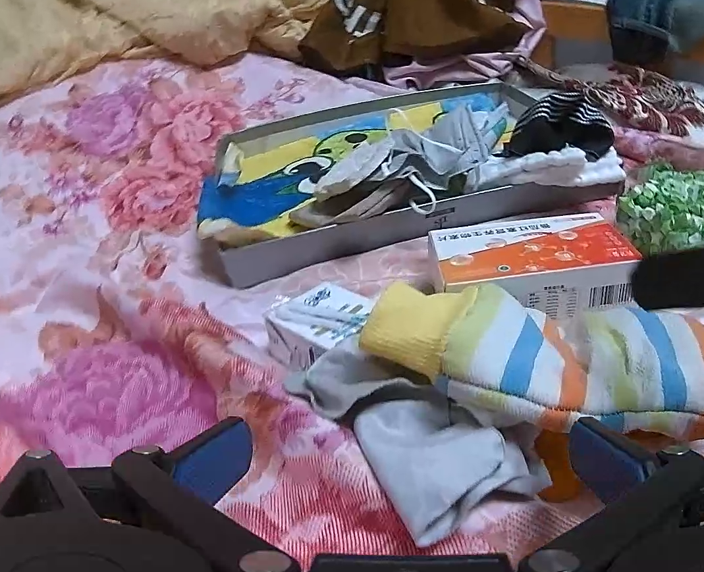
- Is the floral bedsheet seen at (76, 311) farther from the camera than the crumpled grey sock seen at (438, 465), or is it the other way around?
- the floral bedsheet
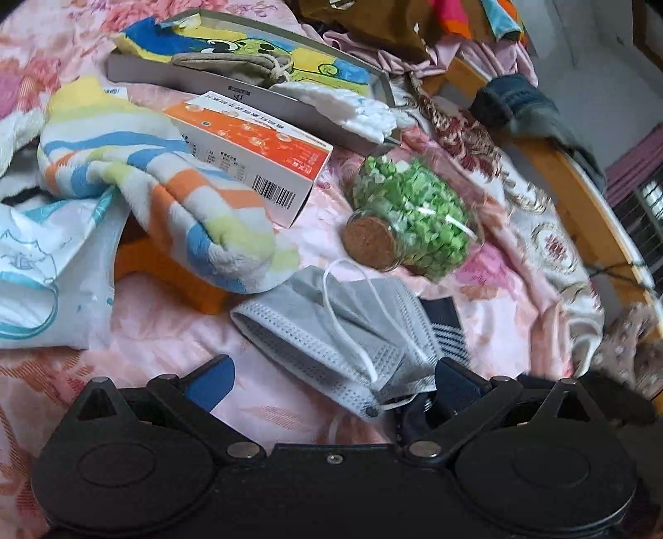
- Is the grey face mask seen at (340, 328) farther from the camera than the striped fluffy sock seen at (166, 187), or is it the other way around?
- the grey face mask
